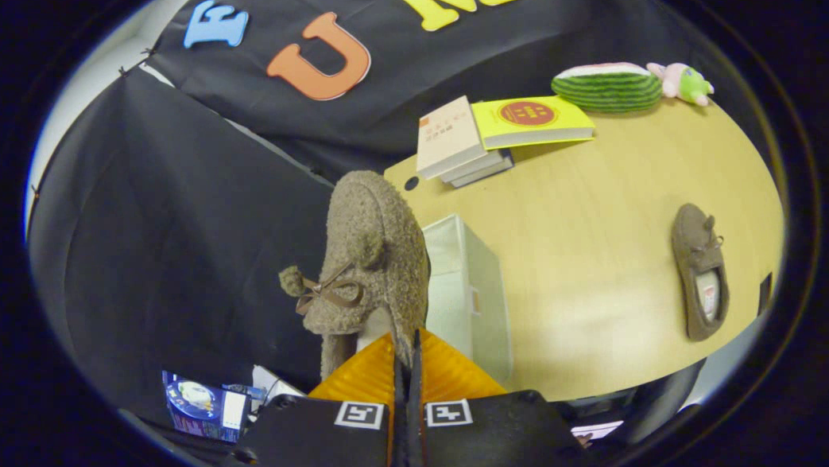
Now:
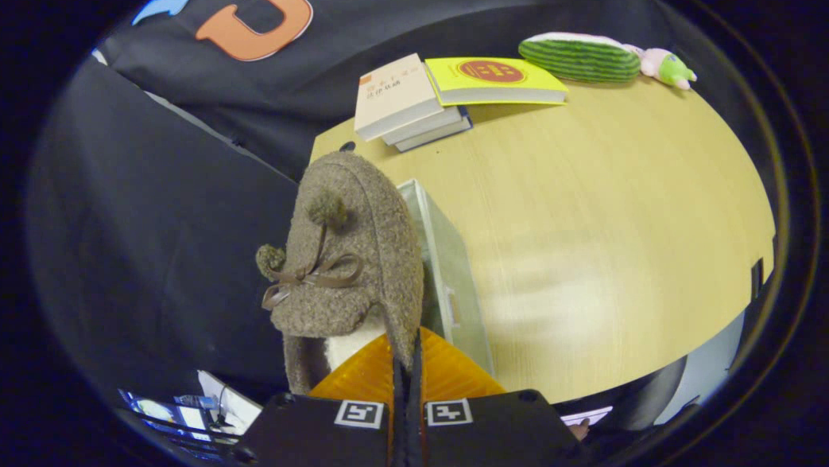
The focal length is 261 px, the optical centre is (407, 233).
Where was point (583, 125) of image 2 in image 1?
[606, 158]
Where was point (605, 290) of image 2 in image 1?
[613, 305]
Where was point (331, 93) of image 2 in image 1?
[394, 131]
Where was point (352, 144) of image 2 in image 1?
[416, 179]
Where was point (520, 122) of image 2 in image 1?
[553, 159]
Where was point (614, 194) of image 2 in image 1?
[627, 221]
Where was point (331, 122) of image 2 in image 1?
[397, 158]
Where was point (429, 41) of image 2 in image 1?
[474, 79]
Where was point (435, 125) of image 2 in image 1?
[483, 165]
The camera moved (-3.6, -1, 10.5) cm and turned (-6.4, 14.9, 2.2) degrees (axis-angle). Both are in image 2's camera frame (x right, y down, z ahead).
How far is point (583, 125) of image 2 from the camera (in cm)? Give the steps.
In image 1: (606, 158)
Lens distortion: too large to triangulate
Depth ≈ 35.6 cm
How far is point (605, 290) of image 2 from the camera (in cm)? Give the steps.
In image 1: (613, 305)
Lens distortion: too large to triangulate
Depth ≈ 27.2 cm
